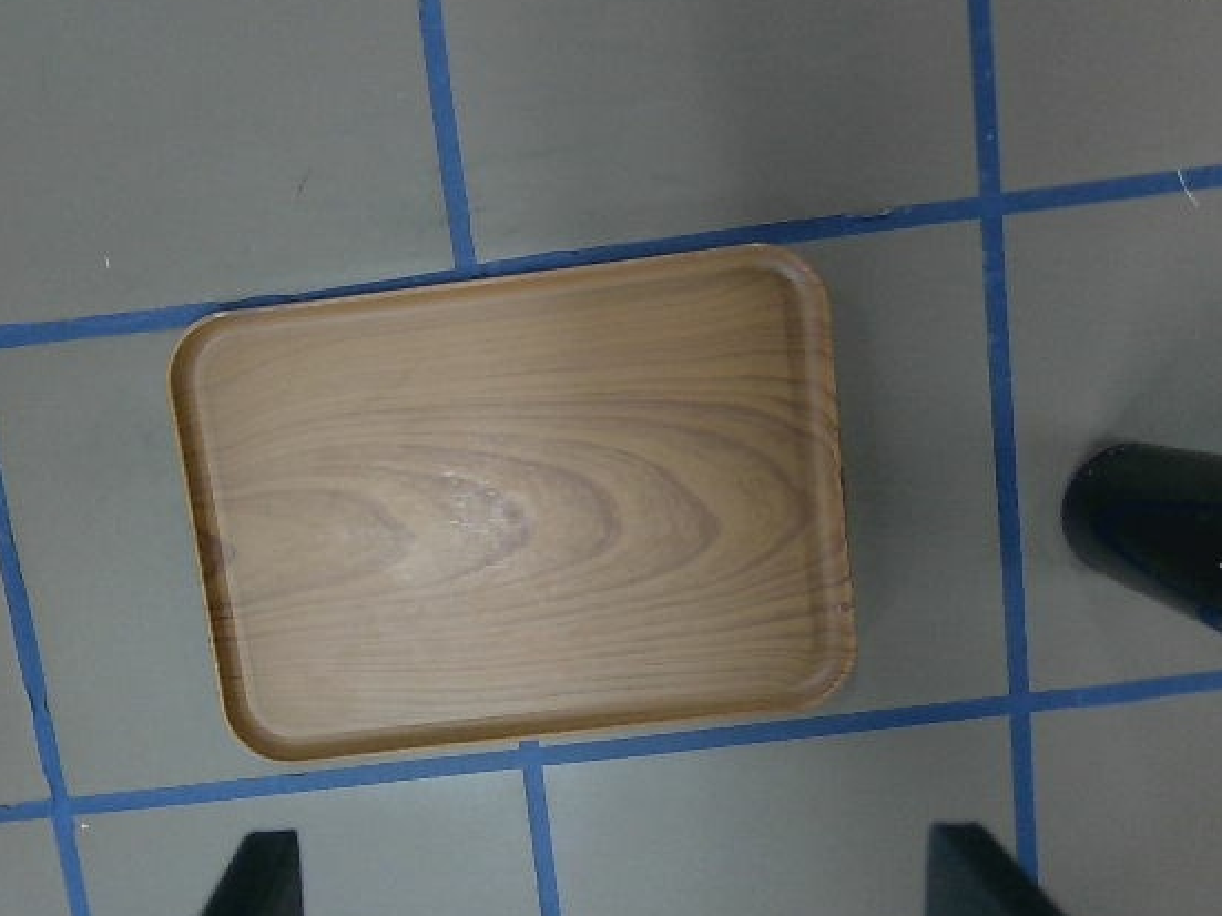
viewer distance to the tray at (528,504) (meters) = 0.49
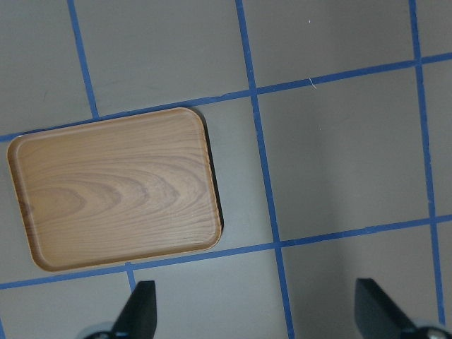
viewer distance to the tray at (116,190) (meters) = 0.51
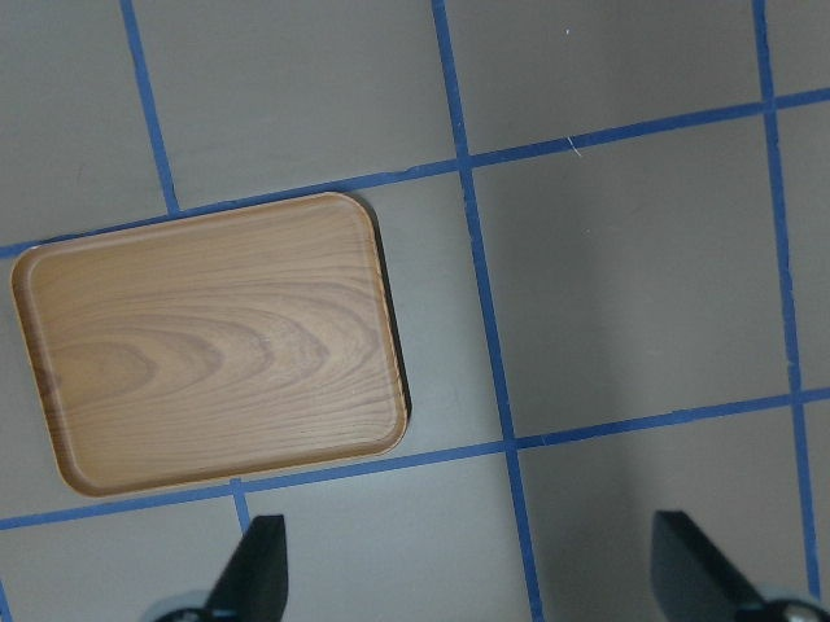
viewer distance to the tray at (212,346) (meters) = 0.51
